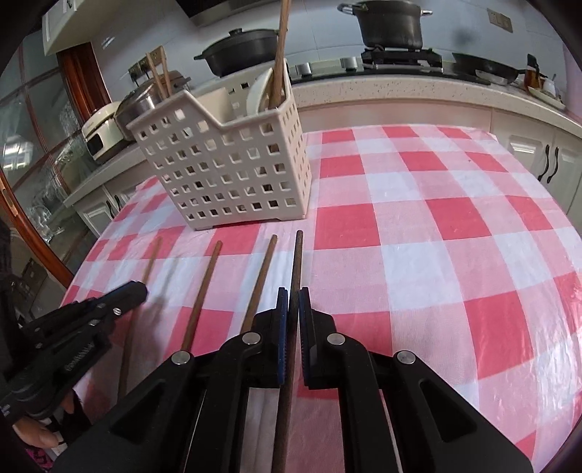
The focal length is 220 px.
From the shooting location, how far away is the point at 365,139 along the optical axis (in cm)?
32.3

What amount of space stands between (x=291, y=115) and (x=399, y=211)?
0.13 m

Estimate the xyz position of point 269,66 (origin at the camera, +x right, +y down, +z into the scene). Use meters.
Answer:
(-0.023, -0.171, 0.170)

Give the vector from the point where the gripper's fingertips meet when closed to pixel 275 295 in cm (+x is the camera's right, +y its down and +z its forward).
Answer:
(-1.4, 0.4, 3.5)

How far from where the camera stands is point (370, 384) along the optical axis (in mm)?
51

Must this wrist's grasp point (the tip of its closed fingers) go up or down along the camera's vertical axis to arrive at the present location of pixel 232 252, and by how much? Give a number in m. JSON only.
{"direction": "up", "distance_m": 0.025}

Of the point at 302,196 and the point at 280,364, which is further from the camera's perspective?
the point at 302,196

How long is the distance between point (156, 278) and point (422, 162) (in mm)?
349

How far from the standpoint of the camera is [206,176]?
19.1cm

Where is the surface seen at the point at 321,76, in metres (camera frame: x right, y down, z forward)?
(0.060, -0.337, 0.370)

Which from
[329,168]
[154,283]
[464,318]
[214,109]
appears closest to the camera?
[464,318]

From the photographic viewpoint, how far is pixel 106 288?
225 mm

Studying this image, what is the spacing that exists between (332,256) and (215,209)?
12.8 centimetres

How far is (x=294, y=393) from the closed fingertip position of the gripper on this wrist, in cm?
5.7

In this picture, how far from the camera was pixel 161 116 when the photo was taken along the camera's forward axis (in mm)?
146

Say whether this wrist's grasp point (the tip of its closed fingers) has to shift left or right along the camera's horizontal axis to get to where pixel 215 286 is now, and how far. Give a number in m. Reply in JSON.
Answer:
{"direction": "left", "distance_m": 0.067}

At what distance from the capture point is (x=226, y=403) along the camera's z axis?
44 millimetres

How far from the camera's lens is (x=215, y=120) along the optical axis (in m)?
0.15

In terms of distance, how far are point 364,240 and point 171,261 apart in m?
0.20

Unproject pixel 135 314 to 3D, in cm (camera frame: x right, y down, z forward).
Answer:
(-16.1, 7.6, 18.1)

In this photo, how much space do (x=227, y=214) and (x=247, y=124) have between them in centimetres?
10.0

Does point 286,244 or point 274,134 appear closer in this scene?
point 274,134

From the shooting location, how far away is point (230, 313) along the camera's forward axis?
16.1 cm

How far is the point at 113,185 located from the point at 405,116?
0.82 m

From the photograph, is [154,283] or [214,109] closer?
[214,109]

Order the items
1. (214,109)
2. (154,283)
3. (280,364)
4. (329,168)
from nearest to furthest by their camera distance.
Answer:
1. (280,364)
2. (214,109)
3. (154,283)
4. (329,168)

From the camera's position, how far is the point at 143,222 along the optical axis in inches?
12.59
